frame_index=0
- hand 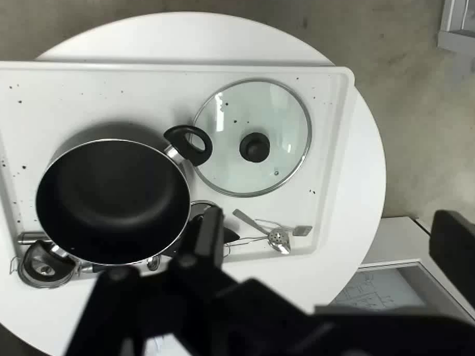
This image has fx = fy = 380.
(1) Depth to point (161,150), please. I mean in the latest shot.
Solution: 62.4 cm
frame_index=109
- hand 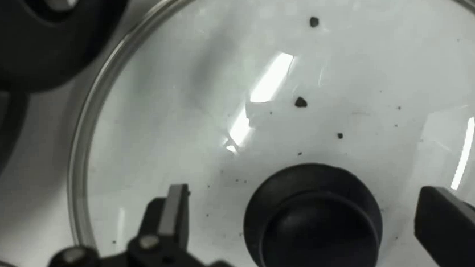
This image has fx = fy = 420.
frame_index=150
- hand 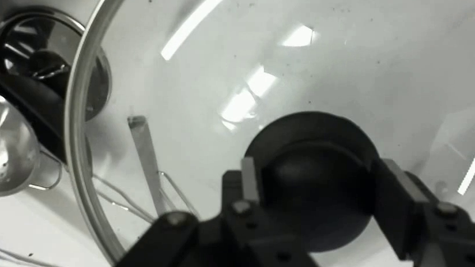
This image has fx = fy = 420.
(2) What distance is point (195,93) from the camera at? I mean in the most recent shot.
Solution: 33.3 cm
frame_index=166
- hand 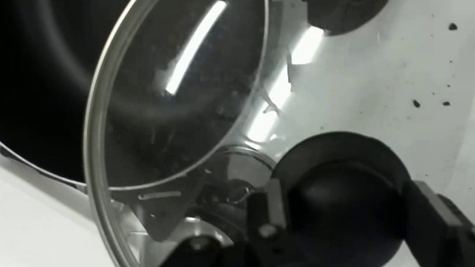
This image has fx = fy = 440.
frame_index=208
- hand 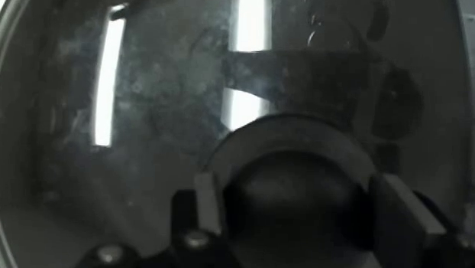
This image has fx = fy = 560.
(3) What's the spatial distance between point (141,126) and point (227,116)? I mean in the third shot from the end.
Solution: 7.5 cm
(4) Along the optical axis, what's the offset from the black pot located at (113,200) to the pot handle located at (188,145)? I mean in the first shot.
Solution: -14.3 cm
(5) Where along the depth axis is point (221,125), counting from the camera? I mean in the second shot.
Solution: 22.7 cm
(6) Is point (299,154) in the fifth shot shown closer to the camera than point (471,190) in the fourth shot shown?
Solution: yes
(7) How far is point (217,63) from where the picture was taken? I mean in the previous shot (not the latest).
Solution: 22.7 cm
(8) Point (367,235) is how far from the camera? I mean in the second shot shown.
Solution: 17.8 cm
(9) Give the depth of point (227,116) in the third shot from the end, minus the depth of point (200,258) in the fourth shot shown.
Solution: 22.8 cm
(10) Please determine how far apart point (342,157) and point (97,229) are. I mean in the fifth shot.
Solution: 11.0 cm
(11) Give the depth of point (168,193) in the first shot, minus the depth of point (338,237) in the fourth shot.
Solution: 60.9 cm
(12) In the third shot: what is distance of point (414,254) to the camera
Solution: 13.6 cm
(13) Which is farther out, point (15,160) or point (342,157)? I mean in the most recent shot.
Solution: point (15,160)
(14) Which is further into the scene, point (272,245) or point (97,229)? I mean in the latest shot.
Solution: point (97,229)
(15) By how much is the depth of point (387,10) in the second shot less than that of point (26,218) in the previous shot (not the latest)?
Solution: 29.7 cm
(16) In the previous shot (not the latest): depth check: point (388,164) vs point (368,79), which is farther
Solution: point (368,79)
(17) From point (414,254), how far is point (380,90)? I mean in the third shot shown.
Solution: 19.3 cm
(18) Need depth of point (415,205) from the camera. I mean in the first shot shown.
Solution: 187.8 cm
